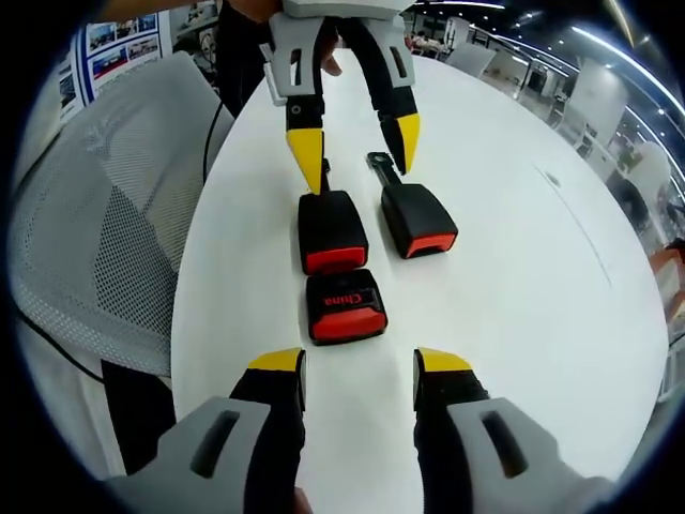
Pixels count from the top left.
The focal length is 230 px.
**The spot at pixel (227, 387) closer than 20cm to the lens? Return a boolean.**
true

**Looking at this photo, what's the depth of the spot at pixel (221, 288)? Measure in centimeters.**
Around 16.6cm.

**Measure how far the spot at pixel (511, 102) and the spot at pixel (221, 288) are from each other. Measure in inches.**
Looks like 42.6in.

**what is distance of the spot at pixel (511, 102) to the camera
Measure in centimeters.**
Around 57.2cm.

